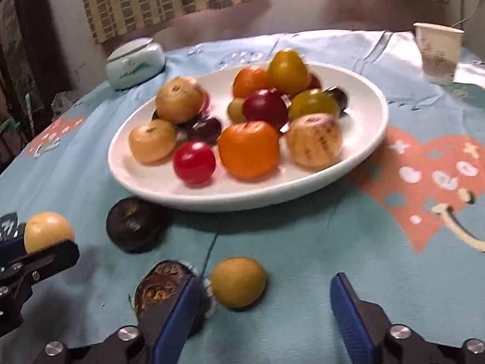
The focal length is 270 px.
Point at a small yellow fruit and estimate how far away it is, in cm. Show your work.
Position in the image: (238, 282)
Edges: (215, 298), (261, 264)
Size in the image = √((261 - 215)² + (298 - 264)²) = 57 px
Actual size ≈ 2.9 cm
Depth = focal length × actual size / size in the image = 270 × 2.9 / 57 = 13.7 cm
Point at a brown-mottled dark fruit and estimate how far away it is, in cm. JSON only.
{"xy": [160, 285], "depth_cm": 13.0}
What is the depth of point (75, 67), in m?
1.179
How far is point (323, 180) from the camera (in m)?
0.154
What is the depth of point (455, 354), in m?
0.063
